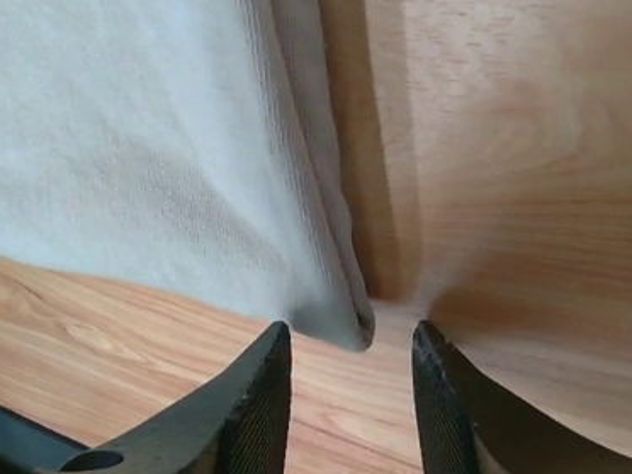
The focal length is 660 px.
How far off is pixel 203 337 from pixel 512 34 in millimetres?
131

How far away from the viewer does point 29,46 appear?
16.7 centimetres

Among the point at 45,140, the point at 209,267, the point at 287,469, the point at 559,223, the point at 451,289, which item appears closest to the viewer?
the point at 559,223

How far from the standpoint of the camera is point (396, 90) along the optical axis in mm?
121

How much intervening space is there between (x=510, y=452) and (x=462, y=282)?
0.06 metres

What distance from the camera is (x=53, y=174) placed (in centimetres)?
19.0

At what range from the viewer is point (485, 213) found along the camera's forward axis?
4.86 inches

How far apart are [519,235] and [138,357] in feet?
0.50

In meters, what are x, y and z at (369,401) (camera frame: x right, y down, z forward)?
(0.014, 0.043, 0.171)

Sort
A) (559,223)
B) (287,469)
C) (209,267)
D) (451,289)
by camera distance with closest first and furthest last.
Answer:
(559,223) → (451,289) → (209,267) → (287,469)

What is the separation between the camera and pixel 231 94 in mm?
125

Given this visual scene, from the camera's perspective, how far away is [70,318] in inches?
9.49

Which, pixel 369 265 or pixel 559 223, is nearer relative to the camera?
pixel 559 223

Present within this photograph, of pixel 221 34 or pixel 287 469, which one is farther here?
pixel 287 469

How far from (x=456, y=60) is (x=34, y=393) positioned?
0.851 feet

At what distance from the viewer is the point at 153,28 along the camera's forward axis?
0.445 feet

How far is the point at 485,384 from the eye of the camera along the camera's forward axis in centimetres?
10.6

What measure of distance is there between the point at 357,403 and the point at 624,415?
2.74 inches

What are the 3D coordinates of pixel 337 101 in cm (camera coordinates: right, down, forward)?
(0.4, -2.7, 13.0)

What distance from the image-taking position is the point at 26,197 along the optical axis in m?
0.20

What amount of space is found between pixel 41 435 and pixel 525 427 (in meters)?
0.29

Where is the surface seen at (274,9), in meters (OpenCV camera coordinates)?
(-0.007, -0.040, 0.118)

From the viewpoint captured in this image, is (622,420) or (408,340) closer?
(622,420)
